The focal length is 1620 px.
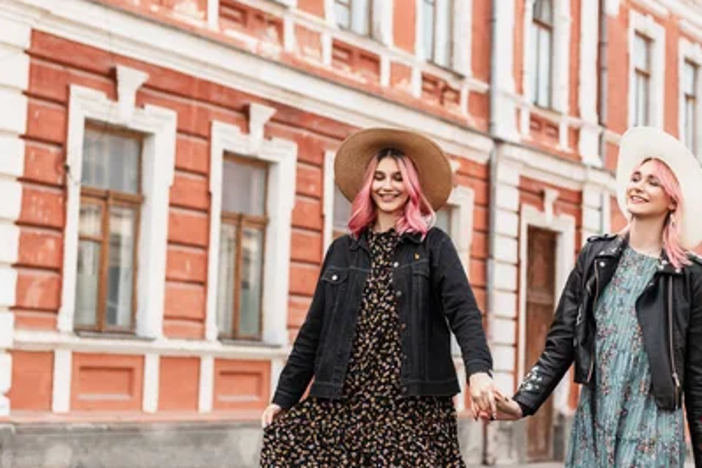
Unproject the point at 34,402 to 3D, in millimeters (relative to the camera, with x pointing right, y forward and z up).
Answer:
(-2841, 14564, -1507)

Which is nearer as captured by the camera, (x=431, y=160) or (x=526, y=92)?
(x=431, y=160)

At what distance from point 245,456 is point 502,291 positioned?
21.8 ft

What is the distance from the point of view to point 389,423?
18.1 ft

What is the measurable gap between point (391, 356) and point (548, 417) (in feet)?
63.3

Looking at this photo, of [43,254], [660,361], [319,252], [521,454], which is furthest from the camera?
[521,454]

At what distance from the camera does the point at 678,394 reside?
17.2ft

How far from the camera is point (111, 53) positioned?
15622mm

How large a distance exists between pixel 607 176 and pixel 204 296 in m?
10.9

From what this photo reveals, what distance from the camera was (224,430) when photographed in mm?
16985

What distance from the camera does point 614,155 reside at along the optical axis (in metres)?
27.3

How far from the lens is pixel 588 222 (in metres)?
25.6

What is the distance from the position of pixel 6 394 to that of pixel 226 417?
3385 millimetres

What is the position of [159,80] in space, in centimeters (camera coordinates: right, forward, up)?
(-193, 1625, 155)

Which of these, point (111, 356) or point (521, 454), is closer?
point (111, 356)

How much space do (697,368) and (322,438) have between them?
1.30 m

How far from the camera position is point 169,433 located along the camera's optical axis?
16161 mm

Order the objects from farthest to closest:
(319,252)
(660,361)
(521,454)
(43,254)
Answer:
(521,454) > (319,252) > (43,254) > (660,361)

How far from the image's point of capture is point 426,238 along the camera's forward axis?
18.8 ft

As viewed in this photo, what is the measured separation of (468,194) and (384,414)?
16632mm

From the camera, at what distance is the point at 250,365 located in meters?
17.6

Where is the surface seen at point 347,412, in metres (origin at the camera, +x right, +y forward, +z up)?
(-0.01, 5.59, -0.62)
